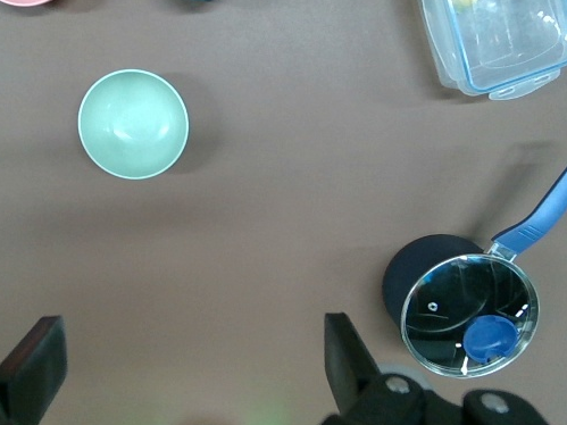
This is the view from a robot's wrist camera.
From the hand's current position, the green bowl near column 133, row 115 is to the left.
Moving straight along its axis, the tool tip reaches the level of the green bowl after forty-two centimetres.
